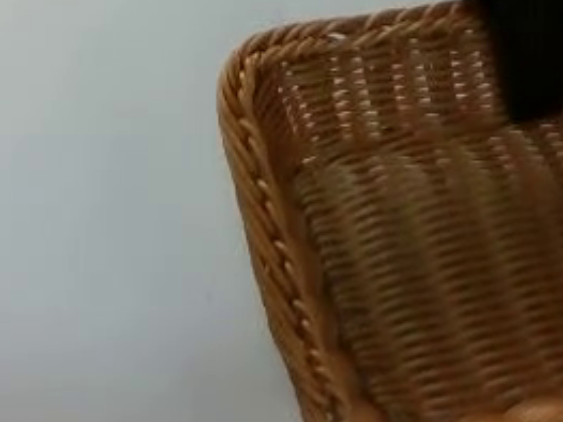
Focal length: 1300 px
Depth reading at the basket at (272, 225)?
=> 47.0cm
